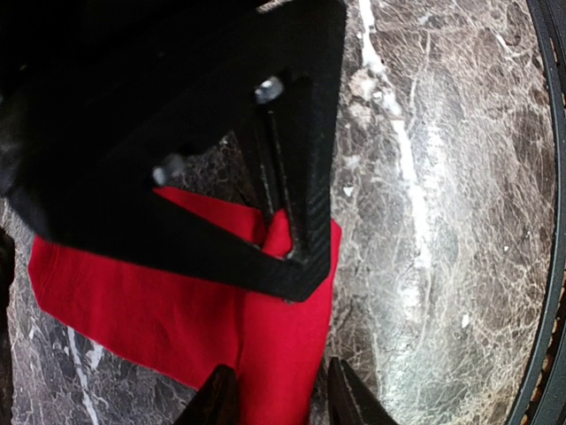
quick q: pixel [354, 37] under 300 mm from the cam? yes
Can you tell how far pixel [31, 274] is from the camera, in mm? 129 mm
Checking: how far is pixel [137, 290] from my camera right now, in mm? 118 mm
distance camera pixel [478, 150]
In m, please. 0.104 m
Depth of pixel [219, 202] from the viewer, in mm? 115 mm
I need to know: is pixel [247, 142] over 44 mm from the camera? yes
